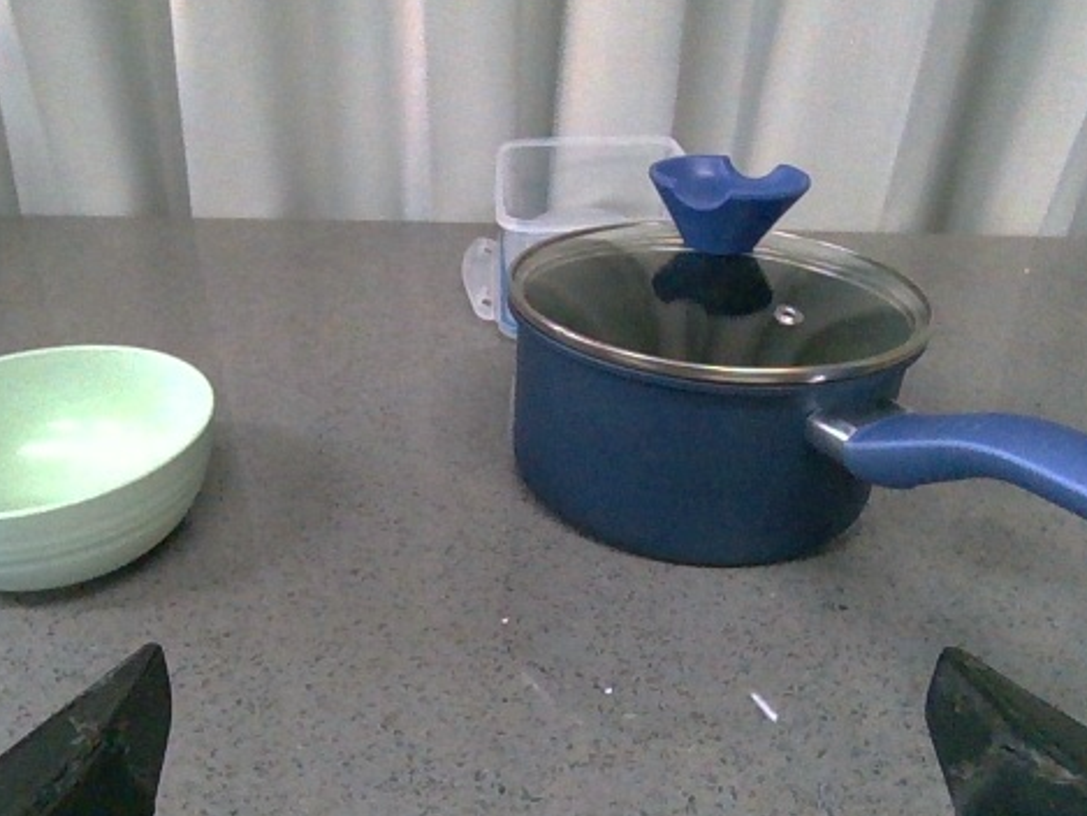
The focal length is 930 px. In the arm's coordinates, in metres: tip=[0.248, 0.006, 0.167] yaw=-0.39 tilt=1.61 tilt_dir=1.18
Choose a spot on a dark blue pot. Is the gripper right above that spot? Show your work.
Dark blue pot: at (710, 441)
Spot straight below the gripper: below the picture
Gap right in the picture ≈ 0.081 m
Gap up in the picture ≈ 0.220 m
Picture right, in the arm's axes = (cos(yaw), sin(yaw)) = (cos(-0.39), sin(-0.39)) = (0.925, -0.380)
Picture up, in the arm's axes = (-sin(yaw), cos(yaw)) = (0.380, 0.925)
Move = gap right × picture right + gap up × picture up = 0.081 × (0.925, -0.380) + 0.220 × (0.380, 0.925) = (0.159, 0.173) m
Target = tip + move = (0.248, 0.006) + (0.159, 0.173) = (0.407, 0.179) m
Length of the move = √(0.159² + 0.173²) = 0.235 m
Lined up (within 0.02 m)? 0.235 ≥ 0.02, so no
